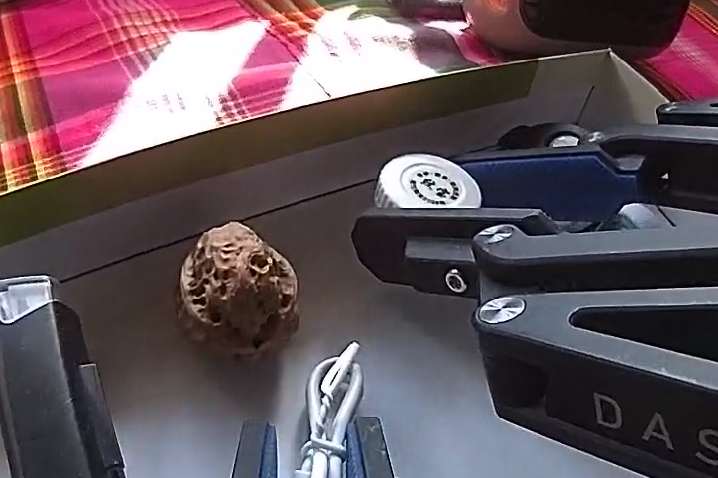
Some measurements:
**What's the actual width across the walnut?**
2.5 cm.

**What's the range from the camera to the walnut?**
12.2 cm.

